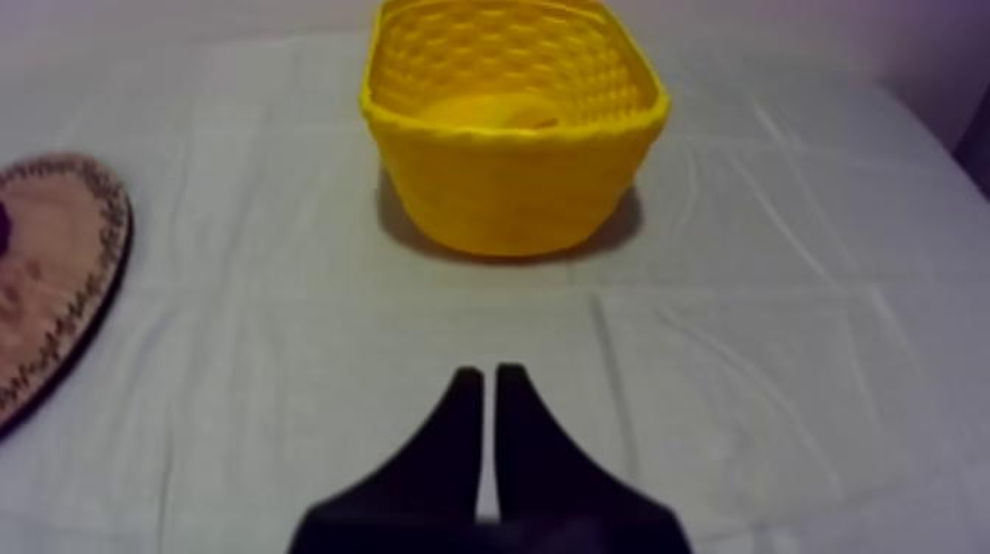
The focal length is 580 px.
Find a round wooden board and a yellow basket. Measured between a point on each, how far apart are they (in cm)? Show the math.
Round wooden board: at (64, 196), depth ~ 35.3 cm
Yellow basket: at (517, 102), depth ~ 48.1 cm
Difference in the image plane ~ 37.4 cm
Depth difference = 48.1 - 35.3 = 12.8 cm
Distance = sqrt(difference in the image plane**2 + depth difference**2) = sqrt(37.4**2 + 12.8**2) = 39.5 cm
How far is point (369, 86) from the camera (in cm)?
29.3
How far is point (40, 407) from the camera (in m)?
0.25
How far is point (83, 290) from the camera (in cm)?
29.4
